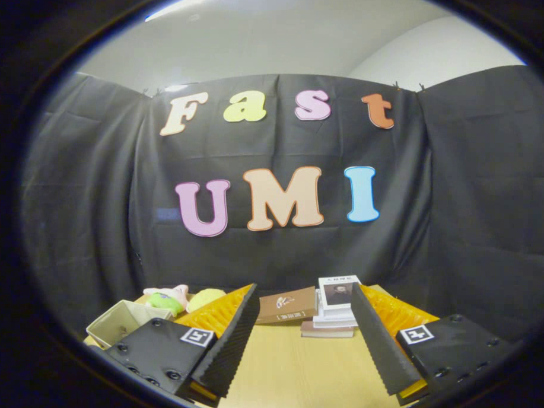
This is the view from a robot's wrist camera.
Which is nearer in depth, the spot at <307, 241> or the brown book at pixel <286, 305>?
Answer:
The brown book at pixel <286, 305>
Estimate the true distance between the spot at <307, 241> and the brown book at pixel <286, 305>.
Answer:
400 millimeters
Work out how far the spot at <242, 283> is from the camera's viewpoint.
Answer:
929 millimeters
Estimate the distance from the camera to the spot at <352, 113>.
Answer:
903 millimeters
